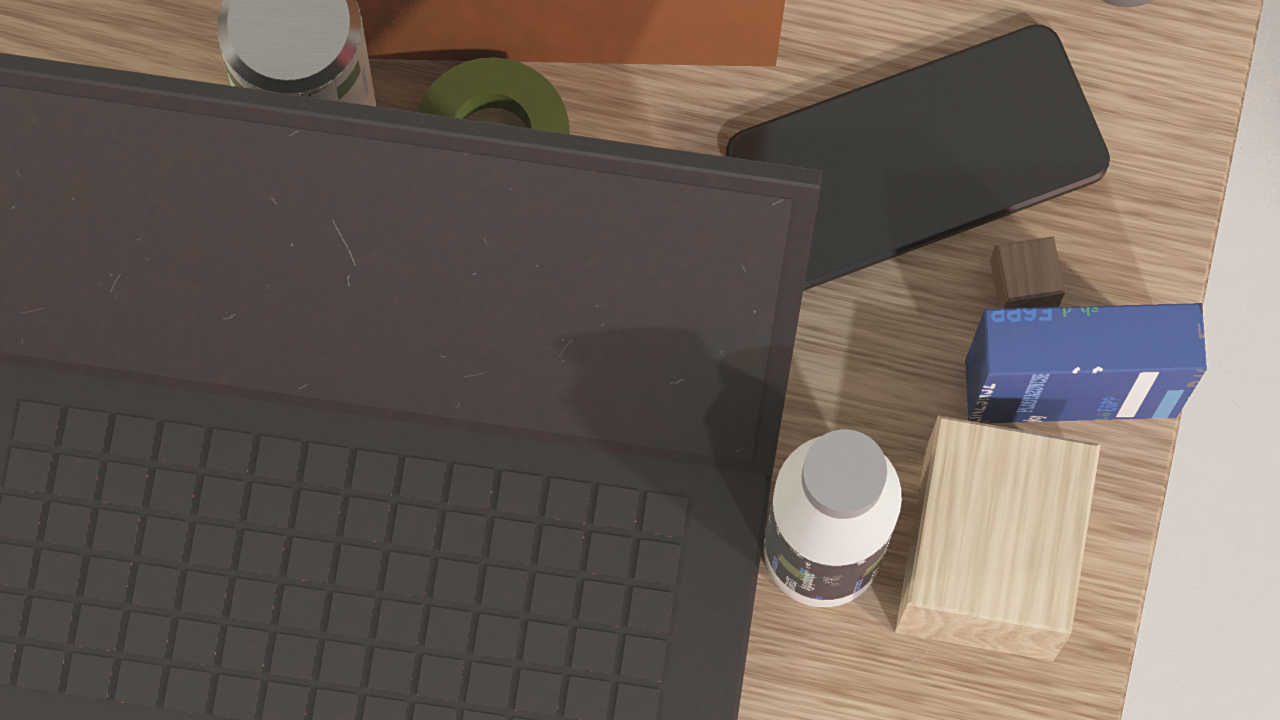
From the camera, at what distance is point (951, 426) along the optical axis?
1.485 meters

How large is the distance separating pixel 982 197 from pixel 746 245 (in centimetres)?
19.4

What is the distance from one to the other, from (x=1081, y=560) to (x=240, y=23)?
37.1 cm

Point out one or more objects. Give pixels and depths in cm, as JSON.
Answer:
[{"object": "block", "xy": [1027, 274], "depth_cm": 154.0}, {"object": "phone", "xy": [936, 149], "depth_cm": 156.8}]

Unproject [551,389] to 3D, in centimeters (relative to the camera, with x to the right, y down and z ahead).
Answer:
(-3.4, 1.1, 149.8)

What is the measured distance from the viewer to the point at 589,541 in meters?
1.523

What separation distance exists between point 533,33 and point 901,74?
0.491ft

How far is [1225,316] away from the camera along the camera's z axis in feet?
7.708

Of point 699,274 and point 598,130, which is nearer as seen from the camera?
point 699,274

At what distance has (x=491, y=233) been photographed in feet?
4.635

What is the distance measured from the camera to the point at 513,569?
1.520 metres

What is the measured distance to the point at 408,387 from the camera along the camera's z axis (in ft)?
4.956

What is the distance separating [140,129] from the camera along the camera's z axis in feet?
4.551

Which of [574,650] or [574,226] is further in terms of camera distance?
[574,650]

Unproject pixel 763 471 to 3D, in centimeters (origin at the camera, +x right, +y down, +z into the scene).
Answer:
(4.8, 4.3, 152.9)

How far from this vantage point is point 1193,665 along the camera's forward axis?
229.7cm

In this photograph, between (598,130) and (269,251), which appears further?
(598,130)

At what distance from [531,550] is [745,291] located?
161 millimetres
